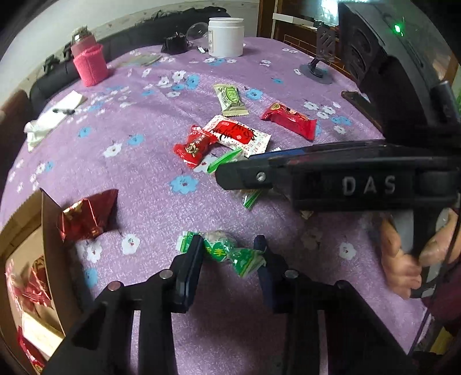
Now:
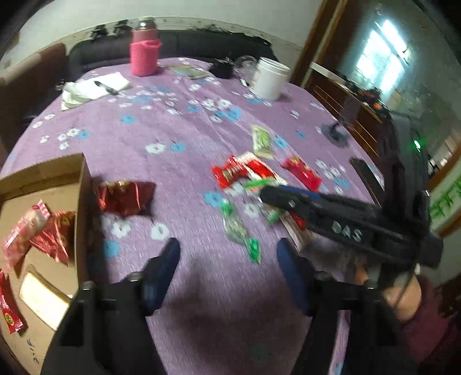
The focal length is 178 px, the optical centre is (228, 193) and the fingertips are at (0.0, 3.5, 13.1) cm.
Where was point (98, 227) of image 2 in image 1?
[75, 258]
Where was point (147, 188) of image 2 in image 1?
[107, 199]
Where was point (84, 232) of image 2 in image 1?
[65, 268]
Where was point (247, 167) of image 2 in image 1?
[215, 133]
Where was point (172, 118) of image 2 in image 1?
[126, 112]
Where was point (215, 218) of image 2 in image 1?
[188, 208]
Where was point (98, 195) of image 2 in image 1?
[59, 226]
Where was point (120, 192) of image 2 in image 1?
[78, 214]
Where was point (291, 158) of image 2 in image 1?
[270, 107]
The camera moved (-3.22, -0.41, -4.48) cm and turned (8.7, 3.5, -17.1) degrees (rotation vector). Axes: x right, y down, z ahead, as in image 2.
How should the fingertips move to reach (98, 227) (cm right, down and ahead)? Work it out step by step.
Match in image 1: (75, 258)
Lens distortion: too large to triangulate
Depth by eye ≈ 13.9 cm
Right of the camera ≈ -13.0 cm
Down from the camera ≈ 3.3 cm
From the fingertips = (right, down, depth) - fingertips = (-13.0, 3.3, 13.9) - (0.0, 3.5, 13.1) = (-13.0, -0.2, 0.8) cm
Would the fingertips close on that exact spot? no
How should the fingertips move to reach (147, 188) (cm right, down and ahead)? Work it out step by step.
Match in image 1: (107, 199)
Lens distortion: too large to triangulate
Depth by eye ≈ 16.8 cm
Right of the camera ≈ -8.3 cm
Down from the camera ≈ -0.5 cm
From the fingertips = (right, down, depth) - fingertips = (-8.3, -0.5, 16.8) - (0.0, 3.5, 13.1) = (-8.3, -4.0, 3.7) cm
Would the fingertips close on that exact spot? no
